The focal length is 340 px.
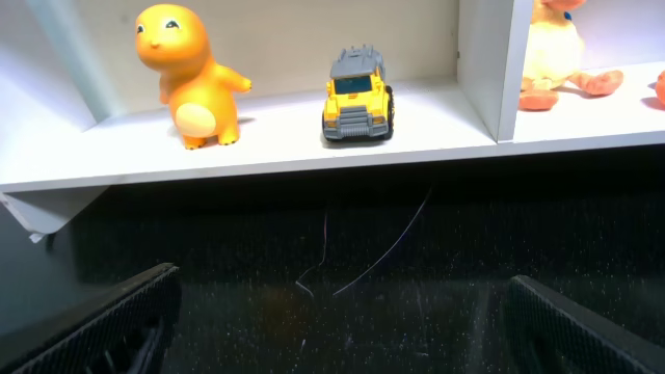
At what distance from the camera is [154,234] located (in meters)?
0.40

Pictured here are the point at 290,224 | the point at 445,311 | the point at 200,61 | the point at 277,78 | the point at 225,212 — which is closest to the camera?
the point at 445,311

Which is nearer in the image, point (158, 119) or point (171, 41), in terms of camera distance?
point (171, 41)

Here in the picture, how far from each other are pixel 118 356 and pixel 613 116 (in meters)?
0.37

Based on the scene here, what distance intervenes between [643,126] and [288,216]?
1.077ft

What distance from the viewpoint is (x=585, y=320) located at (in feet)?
0.23

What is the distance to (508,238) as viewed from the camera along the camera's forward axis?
1.012 ft

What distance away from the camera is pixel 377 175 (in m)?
0.43

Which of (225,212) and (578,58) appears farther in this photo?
(225,212)

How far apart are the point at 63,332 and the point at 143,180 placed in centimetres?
31.1

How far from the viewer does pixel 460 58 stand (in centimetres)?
38.5

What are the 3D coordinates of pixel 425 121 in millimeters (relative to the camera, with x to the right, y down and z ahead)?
(99, -66, 332)

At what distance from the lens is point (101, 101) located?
1.698 feet

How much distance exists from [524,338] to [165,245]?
0.38 metres

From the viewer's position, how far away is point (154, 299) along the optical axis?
87 millimetres

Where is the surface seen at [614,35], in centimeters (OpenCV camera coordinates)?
(32.4, -17.0, 37.3)

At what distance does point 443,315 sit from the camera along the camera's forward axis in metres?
0.25

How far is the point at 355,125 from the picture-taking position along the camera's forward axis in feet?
0.95

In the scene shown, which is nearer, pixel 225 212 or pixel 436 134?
pixel 436 134

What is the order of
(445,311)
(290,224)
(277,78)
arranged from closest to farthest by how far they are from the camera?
(445,311) → (290,224) → (277,78)

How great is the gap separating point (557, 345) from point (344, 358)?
0.19 m

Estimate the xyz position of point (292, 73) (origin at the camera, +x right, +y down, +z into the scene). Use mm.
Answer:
(-45, -157, 462)
